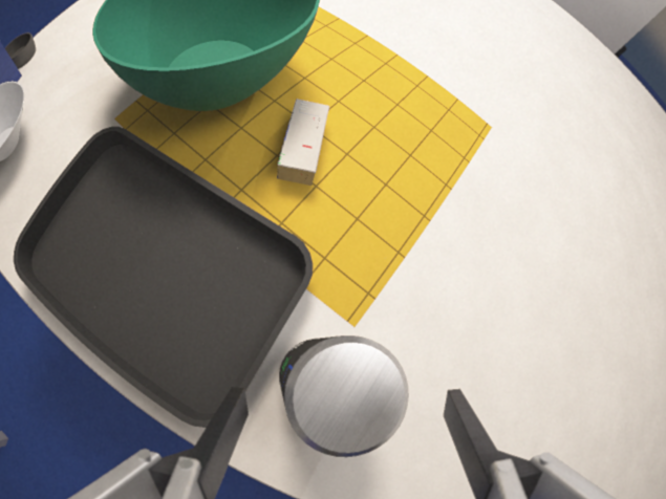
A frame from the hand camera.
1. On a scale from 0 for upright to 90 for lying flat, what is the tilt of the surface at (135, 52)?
approximately 29°
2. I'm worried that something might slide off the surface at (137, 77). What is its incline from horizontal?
approximately 83°
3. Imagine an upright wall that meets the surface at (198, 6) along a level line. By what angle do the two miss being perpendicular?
approximately 61°
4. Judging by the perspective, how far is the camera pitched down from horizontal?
approximately 71°
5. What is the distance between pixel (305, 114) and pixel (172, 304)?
approximately 21 centimeters
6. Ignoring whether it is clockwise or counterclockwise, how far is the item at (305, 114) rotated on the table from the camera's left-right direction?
approximately 82°
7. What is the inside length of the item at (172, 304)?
approximately 25 centimeters
